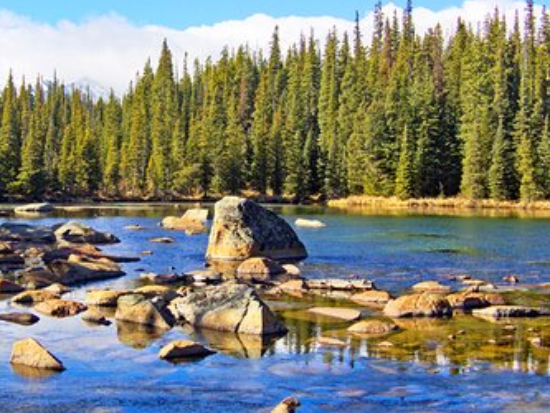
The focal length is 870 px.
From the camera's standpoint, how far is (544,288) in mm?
28304

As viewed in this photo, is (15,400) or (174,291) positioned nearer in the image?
(15,400)

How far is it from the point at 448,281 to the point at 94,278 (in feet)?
39.4

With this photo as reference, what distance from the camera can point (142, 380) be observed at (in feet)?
49.0

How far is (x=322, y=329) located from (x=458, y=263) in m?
17.0

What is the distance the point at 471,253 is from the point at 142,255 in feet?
49.5

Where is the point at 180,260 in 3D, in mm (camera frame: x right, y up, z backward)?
(-3970, -2267, -36227)

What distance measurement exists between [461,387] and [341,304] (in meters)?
9.26

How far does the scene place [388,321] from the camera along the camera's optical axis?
2142 cm

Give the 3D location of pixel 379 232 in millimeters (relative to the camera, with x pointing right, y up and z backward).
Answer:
(6455, -1643, -54996)

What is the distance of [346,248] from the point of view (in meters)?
42.6

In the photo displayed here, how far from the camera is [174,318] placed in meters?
21.0

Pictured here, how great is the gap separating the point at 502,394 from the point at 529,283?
51.9ft

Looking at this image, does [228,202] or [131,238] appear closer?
[228,202]

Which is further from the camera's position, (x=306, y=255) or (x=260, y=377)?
(x=306, y=255)

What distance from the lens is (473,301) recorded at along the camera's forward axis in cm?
2369

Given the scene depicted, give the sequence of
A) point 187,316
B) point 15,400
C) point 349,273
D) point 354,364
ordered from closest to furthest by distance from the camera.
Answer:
point 15,400, point 354,364, point 187,316, point 349,273

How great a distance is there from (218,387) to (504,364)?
19.2ft

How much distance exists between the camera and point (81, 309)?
73.8 feet

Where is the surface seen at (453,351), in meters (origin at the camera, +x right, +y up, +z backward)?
(3.65, -2.99, -18.08)

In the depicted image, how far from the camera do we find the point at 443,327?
68.5 feet

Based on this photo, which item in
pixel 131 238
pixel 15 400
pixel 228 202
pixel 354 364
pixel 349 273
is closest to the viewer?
pixel 15 400

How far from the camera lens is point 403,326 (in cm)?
2086
